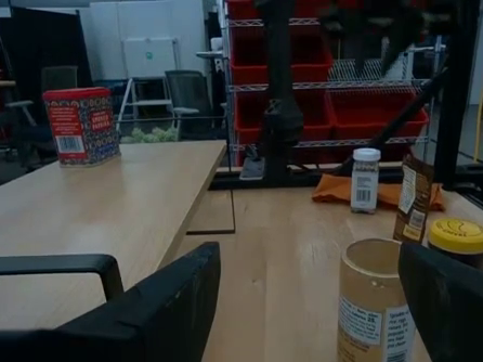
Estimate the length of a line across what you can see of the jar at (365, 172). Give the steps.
True size ≈ 10.9 cm
Opposite edges: (363, 211), (367, 149)
Apparent size = √((367 − 363)² + (211 − 149)²) = 62 px
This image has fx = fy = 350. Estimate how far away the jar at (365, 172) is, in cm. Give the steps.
Depth = focal length × true size ÷ apparent size = 350 × 10.9 ÷ 62 = 61.5 cm
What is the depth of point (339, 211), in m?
0.62
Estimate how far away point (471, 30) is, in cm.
65.4
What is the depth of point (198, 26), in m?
4.49
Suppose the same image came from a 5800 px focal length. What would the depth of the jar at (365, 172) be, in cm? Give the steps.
Depth = focal length × true size ÷ apparent size = 5800 × 10.9 ÷ 62 = 1019.7 cm
